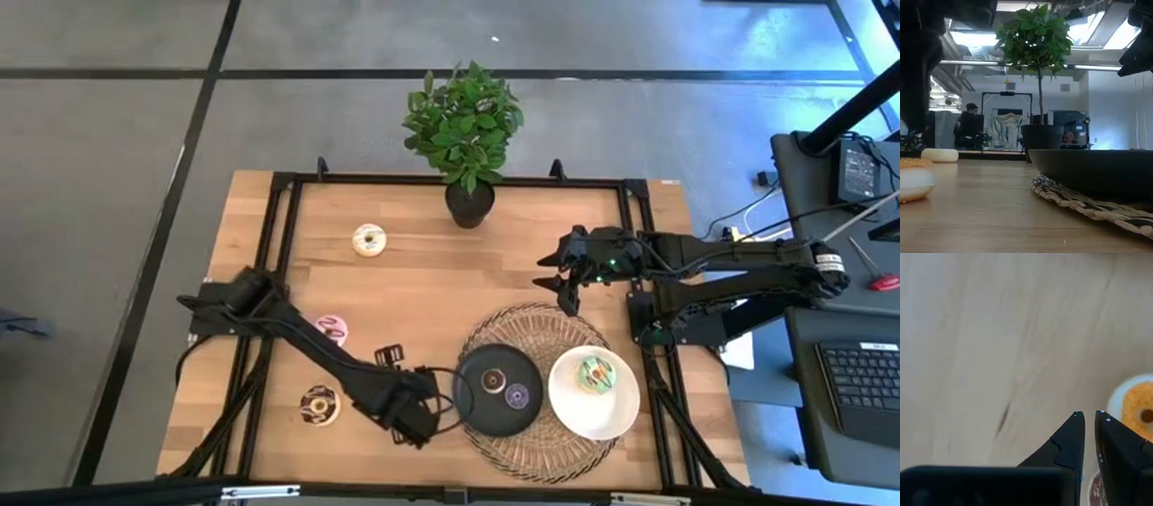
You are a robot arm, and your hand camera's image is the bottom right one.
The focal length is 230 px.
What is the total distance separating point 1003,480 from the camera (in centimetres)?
3.5

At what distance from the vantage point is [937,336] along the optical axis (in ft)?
0.588

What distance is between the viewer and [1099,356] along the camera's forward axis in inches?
5.87

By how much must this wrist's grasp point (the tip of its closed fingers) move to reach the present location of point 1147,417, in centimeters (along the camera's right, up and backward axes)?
(4.1, -0.1, -1.1)

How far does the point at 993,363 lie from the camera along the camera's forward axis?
170mm

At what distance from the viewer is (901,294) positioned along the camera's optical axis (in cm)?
18.4

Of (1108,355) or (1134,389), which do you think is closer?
(1134,389)

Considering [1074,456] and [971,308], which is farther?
[971,308]

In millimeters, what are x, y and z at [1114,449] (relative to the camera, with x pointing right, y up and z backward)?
(27, -21, -66)

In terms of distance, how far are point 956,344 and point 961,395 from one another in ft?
0.123

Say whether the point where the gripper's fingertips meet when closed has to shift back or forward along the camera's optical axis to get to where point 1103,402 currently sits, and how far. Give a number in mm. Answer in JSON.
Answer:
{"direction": "forward", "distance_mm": 45}

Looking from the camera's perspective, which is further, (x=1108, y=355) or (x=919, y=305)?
(x=919, y=305)

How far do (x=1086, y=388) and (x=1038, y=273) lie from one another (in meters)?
0.085

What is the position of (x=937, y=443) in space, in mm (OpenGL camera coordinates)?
(-68, -50, -188)

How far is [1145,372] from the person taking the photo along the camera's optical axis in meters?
0.142

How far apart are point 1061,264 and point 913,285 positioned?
0.110 meters

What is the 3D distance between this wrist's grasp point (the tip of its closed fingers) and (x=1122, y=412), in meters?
0.031

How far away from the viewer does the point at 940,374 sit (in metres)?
0.182

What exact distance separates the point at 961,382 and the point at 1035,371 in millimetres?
57

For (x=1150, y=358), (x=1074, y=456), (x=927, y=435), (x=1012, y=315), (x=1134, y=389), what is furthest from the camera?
(x=927, y=435)

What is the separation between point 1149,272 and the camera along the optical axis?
0.135 metres

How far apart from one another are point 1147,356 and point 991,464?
138mm

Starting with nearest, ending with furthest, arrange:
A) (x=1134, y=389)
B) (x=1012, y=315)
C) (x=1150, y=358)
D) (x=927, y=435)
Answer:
(x=1134, y=389)
(x=1150, y=358)
(x=1012, y=315)
(x=927, y=435)

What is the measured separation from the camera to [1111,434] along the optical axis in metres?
0.075

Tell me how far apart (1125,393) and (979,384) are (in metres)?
0.103

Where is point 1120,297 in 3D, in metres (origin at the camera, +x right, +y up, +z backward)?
(0.062, 0.054, -0.142)

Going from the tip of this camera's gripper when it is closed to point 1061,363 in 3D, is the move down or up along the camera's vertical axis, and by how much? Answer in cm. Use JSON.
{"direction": "up", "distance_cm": 3.1}
